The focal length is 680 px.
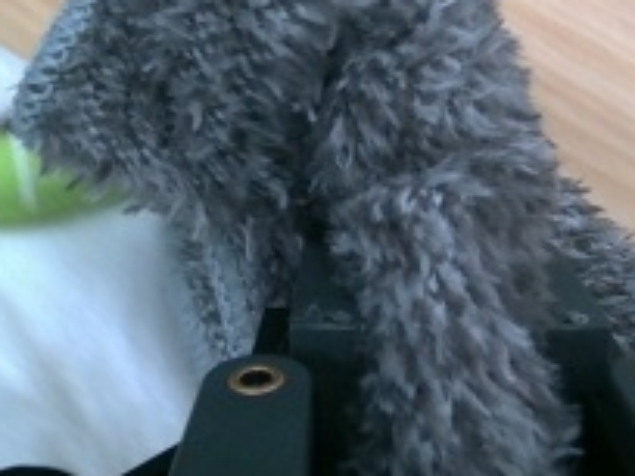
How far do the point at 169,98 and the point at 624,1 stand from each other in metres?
0.241

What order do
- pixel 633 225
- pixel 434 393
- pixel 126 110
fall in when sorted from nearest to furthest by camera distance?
pixel 434 393 → pixel 126 110 → pixel 633 225

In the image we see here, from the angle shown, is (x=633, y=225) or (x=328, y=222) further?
(x=633, y=225)

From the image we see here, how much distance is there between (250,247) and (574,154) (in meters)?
0.178

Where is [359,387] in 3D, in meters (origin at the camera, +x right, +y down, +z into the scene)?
(0.005, 0.017, 0.079)

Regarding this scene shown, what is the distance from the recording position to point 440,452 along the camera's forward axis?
0.233 ft

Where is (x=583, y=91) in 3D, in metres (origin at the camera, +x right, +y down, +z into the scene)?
(0.102, -0.056, 0.252)

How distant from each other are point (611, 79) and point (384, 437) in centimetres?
22.3

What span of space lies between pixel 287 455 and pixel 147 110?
56 millimetres

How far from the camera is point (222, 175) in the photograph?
97 mm

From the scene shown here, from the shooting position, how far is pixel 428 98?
0.085m

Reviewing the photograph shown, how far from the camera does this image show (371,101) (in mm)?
86

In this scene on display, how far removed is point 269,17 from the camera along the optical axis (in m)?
0.091

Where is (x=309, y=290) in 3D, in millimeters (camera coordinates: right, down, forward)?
(-1, 7, 84)

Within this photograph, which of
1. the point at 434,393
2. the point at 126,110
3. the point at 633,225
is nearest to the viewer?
the point at 434,393

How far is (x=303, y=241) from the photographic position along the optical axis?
0.095m

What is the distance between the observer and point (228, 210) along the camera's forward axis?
98 millimetres

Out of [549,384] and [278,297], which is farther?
[278,297]

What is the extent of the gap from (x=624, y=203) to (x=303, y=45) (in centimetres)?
17.7

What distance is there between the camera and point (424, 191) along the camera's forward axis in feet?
0.265

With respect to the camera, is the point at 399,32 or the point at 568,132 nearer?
the point at 399,32

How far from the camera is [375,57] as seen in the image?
8.8 centimetres
